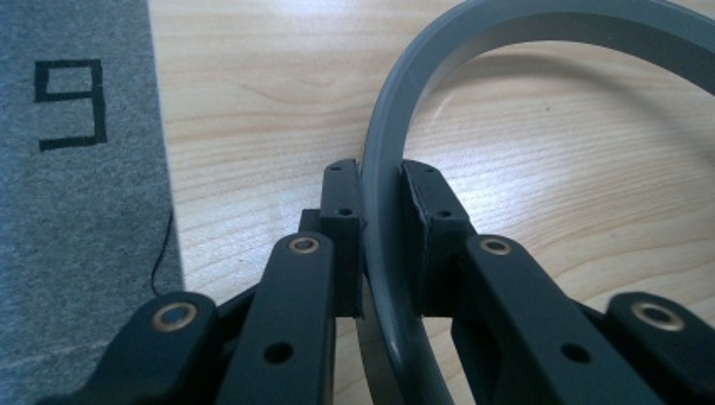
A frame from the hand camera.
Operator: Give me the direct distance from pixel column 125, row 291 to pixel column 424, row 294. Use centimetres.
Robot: My estimate is 74 centimetres.
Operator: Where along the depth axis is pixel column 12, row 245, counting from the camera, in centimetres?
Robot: The camera is 65 centimetres from pixel column 12, row 245.
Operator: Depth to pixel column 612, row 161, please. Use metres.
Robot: Pixel column 612, row 161 sits about 0.19 metres away.
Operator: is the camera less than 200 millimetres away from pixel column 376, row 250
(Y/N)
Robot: Y
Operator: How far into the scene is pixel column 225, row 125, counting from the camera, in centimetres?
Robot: It's 15 centimetres away.
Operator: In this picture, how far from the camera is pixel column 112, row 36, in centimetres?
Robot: Around 84 centimetres.
